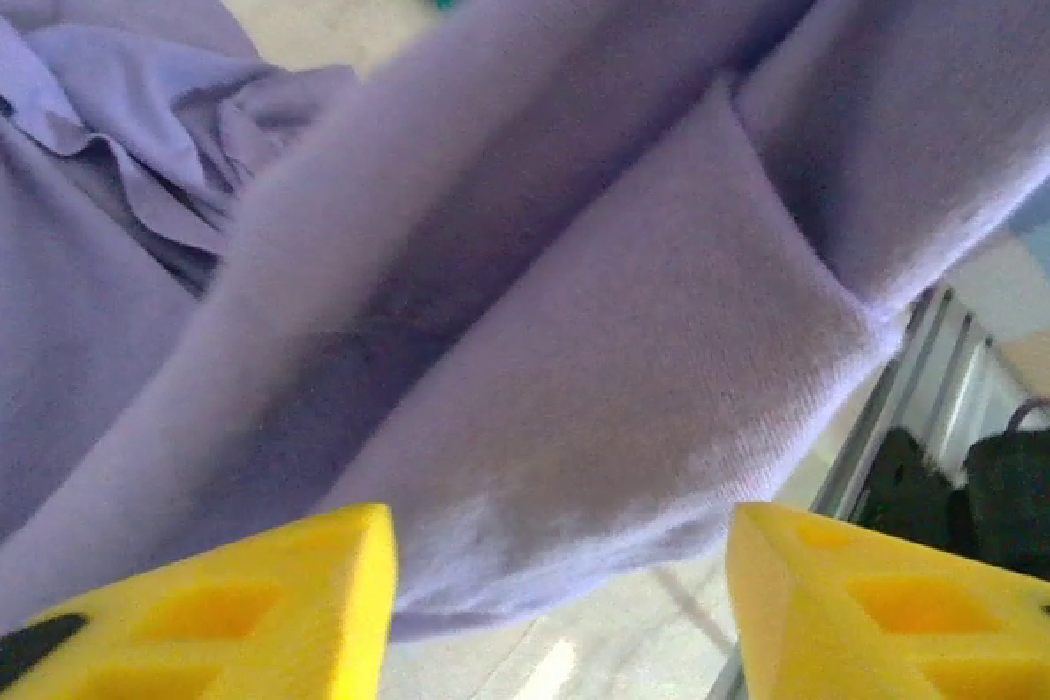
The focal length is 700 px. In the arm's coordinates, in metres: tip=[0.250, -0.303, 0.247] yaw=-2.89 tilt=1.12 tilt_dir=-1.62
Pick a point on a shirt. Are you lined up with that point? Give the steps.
Shirt: pixel (601, 366)
Going straight down, the gripper lands at: (246, 663)
Error right in the image ≈ 0.006 m
Error up in the image ≈ 0.025 m
Image right, in the arm's axes = (cos(yaw), sin(yaw)) = (cos(-2.89), sin(-2.89)) = (-0.969, -0.249)
Image up, in the arm's axes = (-sin(yaw), cos(yaw)) = (0.249, -0.969)
Move = error right × image right + error up × image up = 0.006 × (-0.969, -0.249) + 0.025 × (0.249, -0.969) = (0.000, -0.026) m
Target = tip + move = (0.250, -0.303) + (0.000, -0.026) = (0.250, -0.329) m
Length of the move = √(0.000² + (-0.026)²) = 0.026 m
Lined up (within 0.02 m)? 0.026 ≥ 0.02, so no
